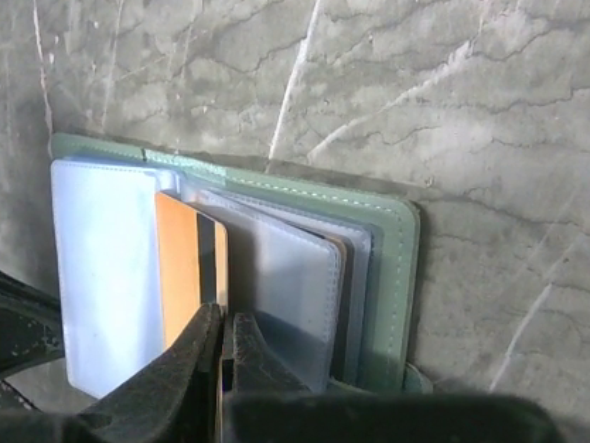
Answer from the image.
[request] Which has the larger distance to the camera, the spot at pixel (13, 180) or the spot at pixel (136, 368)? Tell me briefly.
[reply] Looks like the spot at pixel (13, 180).
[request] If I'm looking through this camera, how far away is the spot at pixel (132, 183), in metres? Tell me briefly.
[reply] Close to 0.182 meters.
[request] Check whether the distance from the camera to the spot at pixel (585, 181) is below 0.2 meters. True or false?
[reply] true
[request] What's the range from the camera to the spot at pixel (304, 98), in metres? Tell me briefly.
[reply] I'd estimate 0.142 meters.
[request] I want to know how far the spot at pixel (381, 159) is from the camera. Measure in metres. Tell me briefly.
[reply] About 0.132 meters.
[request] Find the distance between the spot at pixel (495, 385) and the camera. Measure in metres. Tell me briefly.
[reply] Somewhere near 0.125 meters.
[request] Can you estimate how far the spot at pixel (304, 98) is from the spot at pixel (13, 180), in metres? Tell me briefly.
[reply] Roughly 0.185 meters.
